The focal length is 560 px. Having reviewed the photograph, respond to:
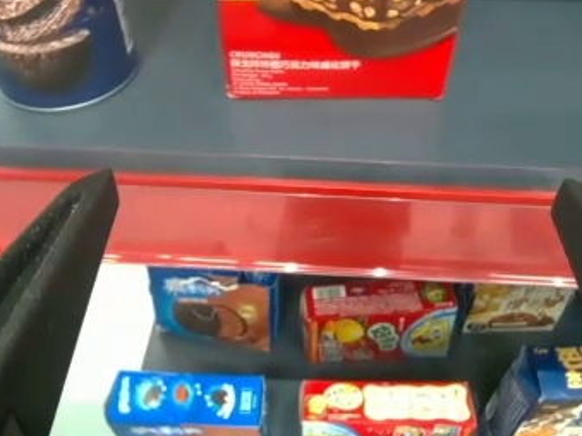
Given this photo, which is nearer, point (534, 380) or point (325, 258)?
point (325, 258)

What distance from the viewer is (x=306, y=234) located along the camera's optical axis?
0.232 meters

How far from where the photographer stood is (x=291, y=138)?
0.233m

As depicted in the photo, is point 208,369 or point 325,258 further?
point 208,369

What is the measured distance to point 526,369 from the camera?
44.0 cm

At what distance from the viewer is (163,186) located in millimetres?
228

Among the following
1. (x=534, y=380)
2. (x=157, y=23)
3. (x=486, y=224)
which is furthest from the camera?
(x=534, y=380)

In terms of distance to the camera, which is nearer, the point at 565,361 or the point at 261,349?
the point at 565,361

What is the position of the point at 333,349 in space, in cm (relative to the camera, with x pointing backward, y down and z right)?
(-57.1, 13.4, 4.4)

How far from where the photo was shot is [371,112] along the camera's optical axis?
0.244 m

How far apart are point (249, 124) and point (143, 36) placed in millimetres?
90

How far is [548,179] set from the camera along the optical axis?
0.222 m

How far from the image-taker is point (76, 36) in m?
0.230

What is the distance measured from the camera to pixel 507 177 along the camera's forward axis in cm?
22.2

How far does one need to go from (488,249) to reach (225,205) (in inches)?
4.27

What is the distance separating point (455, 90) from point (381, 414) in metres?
0.317

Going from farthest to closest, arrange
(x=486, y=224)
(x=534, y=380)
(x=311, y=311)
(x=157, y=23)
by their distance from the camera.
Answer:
(x=311, y=311) > (x=534, y=380) > (x=157, y=23) > (x=486, y=224)

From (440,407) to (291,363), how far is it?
0.169 metres

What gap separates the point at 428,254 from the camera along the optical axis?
0.759ft

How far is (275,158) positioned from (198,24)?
10.8 centimetres

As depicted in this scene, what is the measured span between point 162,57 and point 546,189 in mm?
184

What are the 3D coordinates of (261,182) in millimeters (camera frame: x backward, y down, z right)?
(-227, -14, -12)

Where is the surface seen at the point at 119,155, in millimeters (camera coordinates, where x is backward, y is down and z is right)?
(-232, -26, -71)
